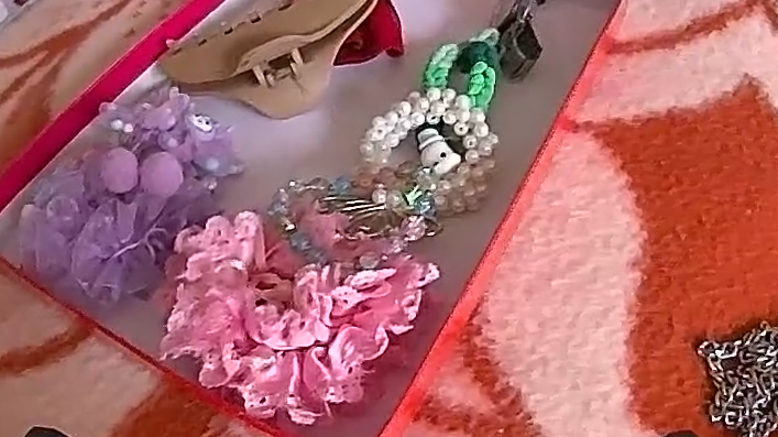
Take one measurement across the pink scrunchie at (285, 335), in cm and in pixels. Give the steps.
Real size ~ 6.8 cm
Opposite edges: (175, 292), (385, 350)
Size in pixels = sqrt((385 - 175)**2 + (350 - 292)**2) = 218 px
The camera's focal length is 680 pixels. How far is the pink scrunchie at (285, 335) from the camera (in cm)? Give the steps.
Depth = focal length * real size / size in pixels = 680 * 6.8 / 218 = 21.2 cm
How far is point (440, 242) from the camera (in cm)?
25.4
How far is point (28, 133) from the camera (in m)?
0.335
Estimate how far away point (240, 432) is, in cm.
22.5
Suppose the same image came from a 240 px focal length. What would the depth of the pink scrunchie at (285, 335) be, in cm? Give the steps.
Depth = focal length * real size / size in pixels = 240 * 6.8 / 218 = 7.5 cm
